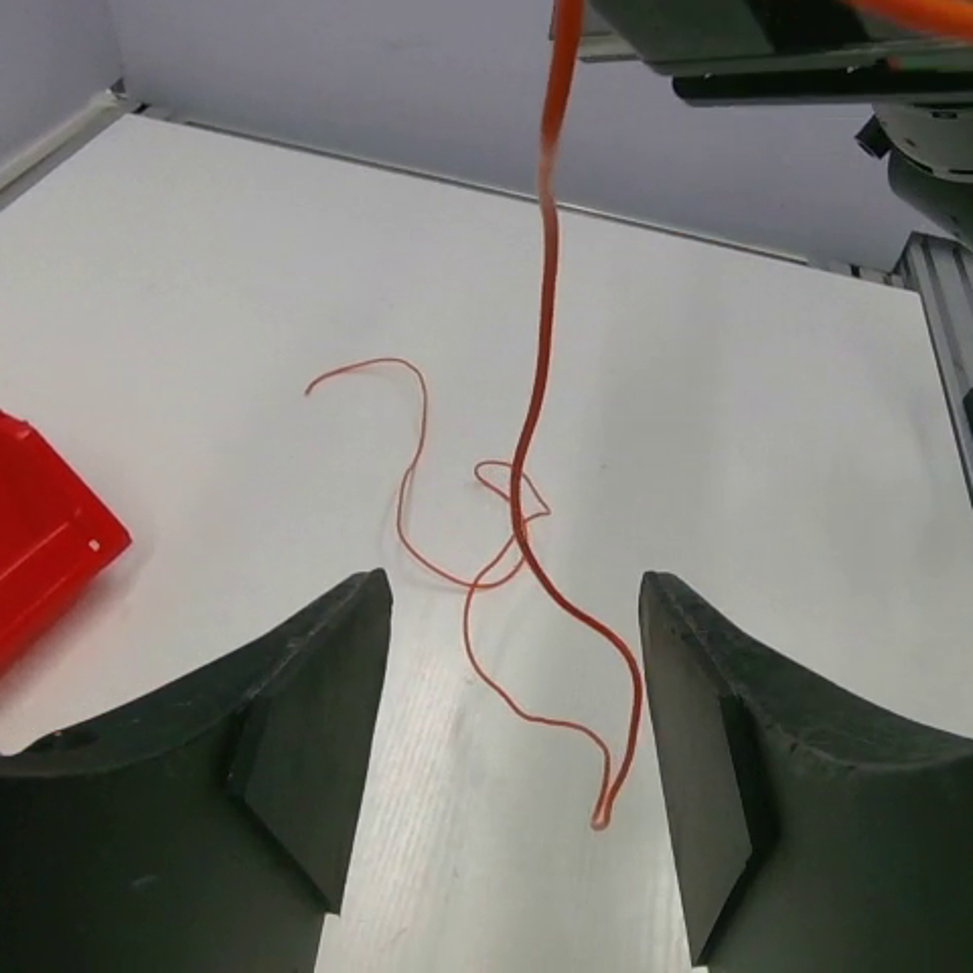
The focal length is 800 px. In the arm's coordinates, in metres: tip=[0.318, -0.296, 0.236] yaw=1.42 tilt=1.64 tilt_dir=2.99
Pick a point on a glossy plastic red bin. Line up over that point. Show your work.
Glossy plastic red bin: at (45, 536)
Where the gripper would land: (467, 921)
Error right in the image: about -0.196 m
Error up in the image: about 0.135 m
Image right, in the arm's axes = (cos(yaw), sin(yaw)) = (cos(1.42), sin(1.42)) = (0.150, 0.989)
Image up, in the arm's axes = (-sin(yaw), cos(yaw)) = (-0.989, 0.150)
Move = error right * image right + error up * image up = -0.196 * (0.150, 0.989) + 0.135 * (-0.989, 0.150) = (-0.163, -0.174) m
New position = tip + move = (0.318, -0.296) + (-0.163, -0.174) = (0.155, -0.470) m
Distance to move = sqrt((-0.163)^2 + (-0.174)^2) = 0.238 m
Already lined up (within 0.02 m)? 0.238 >= 0.02, so no
